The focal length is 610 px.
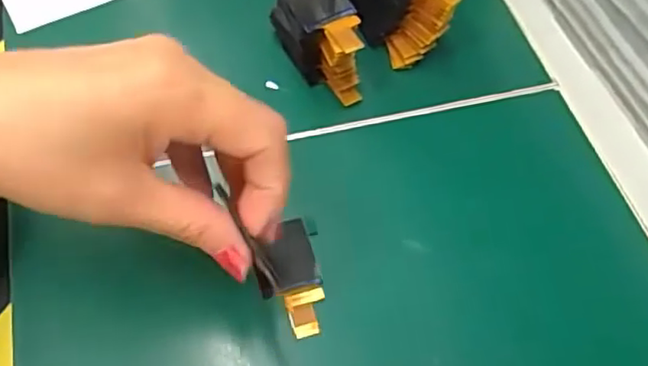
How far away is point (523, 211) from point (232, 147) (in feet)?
0.593

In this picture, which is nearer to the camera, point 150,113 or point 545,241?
point 150,113

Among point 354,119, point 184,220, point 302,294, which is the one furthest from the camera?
point 354,119

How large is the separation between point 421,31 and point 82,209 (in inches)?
8.04

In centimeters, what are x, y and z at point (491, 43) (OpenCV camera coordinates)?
(9.1, -7.7, 34.3)

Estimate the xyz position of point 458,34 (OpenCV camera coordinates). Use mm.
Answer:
(73, -82, 339)

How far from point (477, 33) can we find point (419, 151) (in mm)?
81

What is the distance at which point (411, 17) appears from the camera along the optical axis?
322 mm

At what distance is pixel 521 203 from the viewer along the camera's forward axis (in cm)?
31.6

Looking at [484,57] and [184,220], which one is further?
[484,57]

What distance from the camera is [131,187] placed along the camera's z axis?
0.185 metres

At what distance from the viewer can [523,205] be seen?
31.5 cm

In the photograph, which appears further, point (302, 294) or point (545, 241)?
point (545, 241)

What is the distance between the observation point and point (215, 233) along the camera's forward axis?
20.5 cm

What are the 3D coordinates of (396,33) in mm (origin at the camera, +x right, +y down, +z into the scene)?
(38, -81, 332)

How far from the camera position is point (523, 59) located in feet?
1.120

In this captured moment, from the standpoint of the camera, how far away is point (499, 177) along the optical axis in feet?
1.045

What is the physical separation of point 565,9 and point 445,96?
0.092 metres

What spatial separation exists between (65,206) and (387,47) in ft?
0.677

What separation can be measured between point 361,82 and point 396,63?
0.91 inches

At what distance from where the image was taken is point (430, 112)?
1.045 ft

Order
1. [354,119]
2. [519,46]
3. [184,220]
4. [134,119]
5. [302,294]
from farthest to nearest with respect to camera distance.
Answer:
[519,46] > [354,119] > [302,294] > [184,220] > [134,119]

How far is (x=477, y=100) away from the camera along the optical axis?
32.5cm
